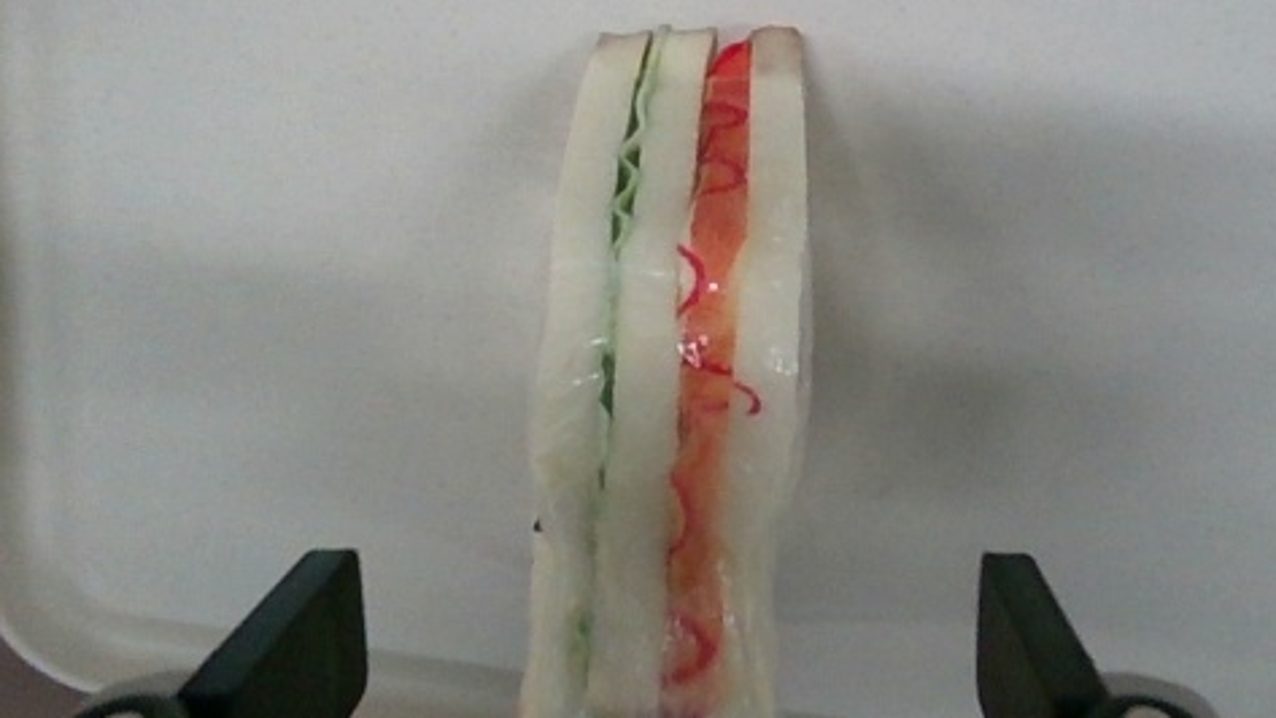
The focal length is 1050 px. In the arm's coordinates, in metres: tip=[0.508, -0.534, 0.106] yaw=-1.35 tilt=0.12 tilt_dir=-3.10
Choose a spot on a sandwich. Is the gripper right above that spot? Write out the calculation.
Sandwich: at (670, 411)
Spot straight below the gripper: (687, 513)
Offset right in the picture ≈ -0.004 m
Offset up in the picture ≈ 0.015 m
Picture right, in the arm's axes = (cos(yaw), sin(yaw)) = (cos(-1.35), sin(-1.35)) = (0.219, -0.976)
Picture up, in the arm's axes = (-sin(yaw), cos(yaw)) = (0.976, 0.219)
Move = offset right * picture right + offset up * picture up = -0.004 * (0.219, -0.976) + 0.015 * (0.976, 0.219) = (0.014, 0.007) m
Goal = tip + move = (0.508, -0.534) + (0.014, 0.007) = (0.522, -0.527) m
Distance to move = sqrt(0.014^2 + 0.007^2) = 0.016 m
Lined up (within 0.02 m)? 0.016 < 0.02, so yes
